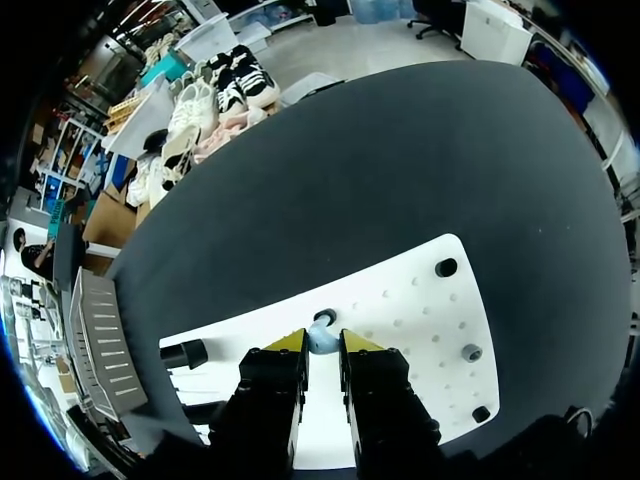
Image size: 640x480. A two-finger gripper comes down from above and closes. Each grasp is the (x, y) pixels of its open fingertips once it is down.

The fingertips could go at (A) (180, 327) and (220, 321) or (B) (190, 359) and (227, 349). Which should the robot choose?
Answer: B

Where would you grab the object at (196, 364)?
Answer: [[193, 313], [218, 385]]

